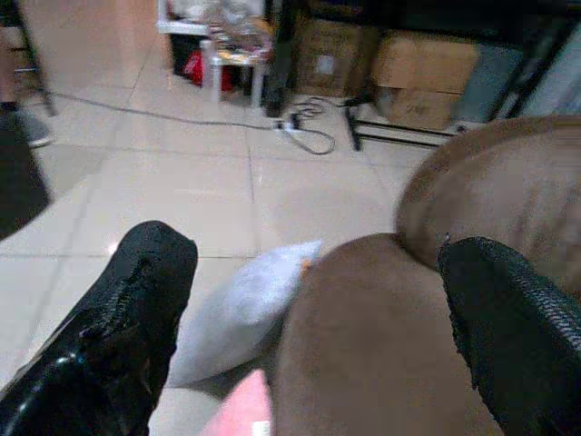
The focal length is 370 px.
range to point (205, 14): 73 inches
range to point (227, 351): 27 inches
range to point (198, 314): 32 inches
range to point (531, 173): 24 inches
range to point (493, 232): 25 inches
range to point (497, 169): 24 inches
